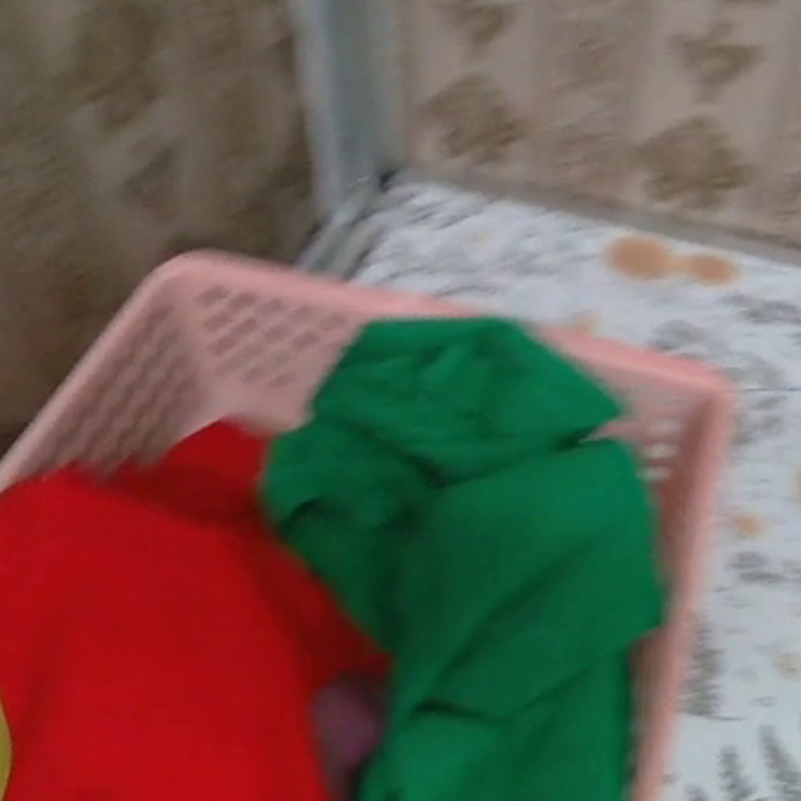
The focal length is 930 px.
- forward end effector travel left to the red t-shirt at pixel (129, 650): 5.1 inches.
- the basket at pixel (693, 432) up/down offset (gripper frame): Down 4.4 inches.
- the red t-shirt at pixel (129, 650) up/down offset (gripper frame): Down 4.5 inches.
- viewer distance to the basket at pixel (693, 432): 14.5 inches.
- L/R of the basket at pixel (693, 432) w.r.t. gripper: Right.
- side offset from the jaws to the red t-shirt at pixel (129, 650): Left 3.6 inches.
